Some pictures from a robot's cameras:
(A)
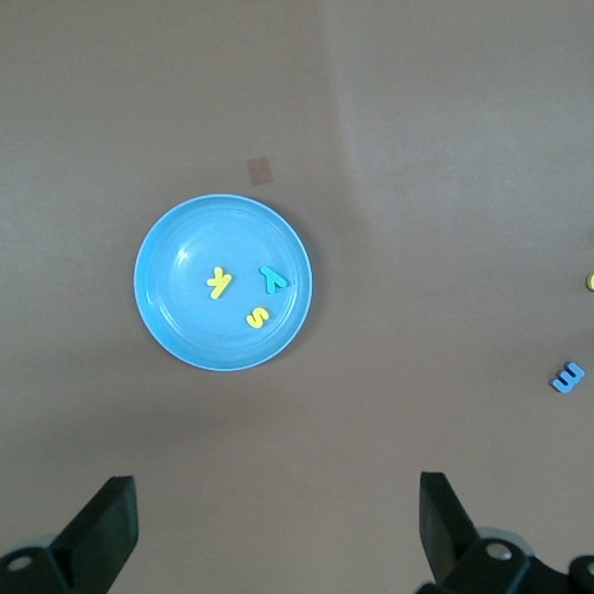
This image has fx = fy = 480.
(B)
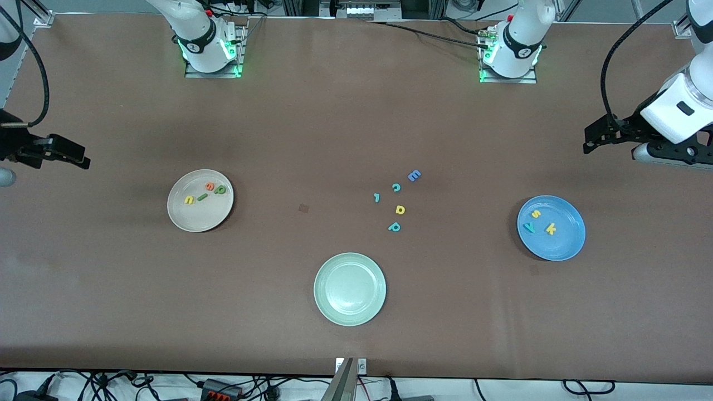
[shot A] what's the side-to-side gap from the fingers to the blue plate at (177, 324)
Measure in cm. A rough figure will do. left by 14
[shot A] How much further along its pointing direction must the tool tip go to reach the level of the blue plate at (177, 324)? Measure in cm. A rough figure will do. 39
